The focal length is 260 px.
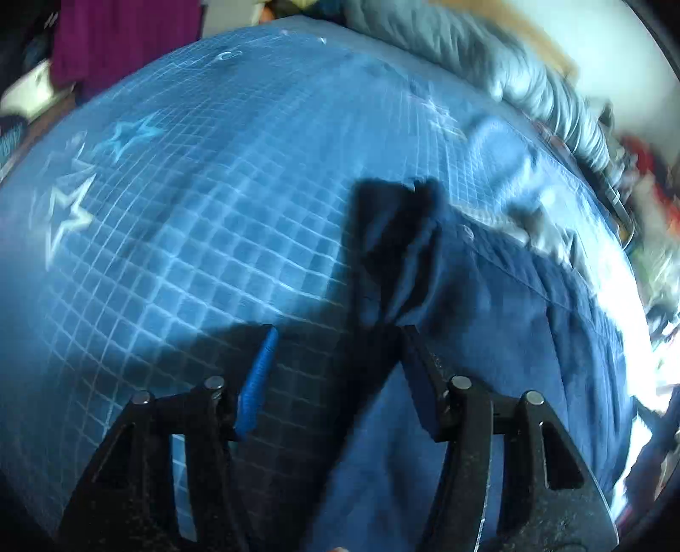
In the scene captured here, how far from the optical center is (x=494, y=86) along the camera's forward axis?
0.685 meters

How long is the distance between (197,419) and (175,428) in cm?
1.2

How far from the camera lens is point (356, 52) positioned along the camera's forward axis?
14.53 inches

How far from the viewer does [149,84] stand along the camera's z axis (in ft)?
0.595

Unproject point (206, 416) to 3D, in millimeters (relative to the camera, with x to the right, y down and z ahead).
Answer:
(-37, 41, 59)

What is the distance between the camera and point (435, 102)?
0.332 m

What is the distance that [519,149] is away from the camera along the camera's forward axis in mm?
404

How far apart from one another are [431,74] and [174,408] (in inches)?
30.03

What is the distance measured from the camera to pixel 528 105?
0.734 meters

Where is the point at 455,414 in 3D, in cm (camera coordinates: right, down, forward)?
(3.5, 4.3, 6.4)

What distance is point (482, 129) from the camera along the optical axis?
356 mm

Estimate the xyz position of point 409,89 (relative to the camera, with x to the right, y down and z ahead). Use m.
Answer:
(0.112, -0.281, 0.322)

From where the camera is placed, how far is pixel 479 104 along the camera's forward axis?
20.37 inches

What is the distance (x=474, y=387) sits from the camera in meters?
0.070

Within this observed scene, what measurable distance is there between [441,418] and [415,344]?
0.037 m

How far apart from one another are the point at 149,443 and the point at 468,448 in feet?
0.278
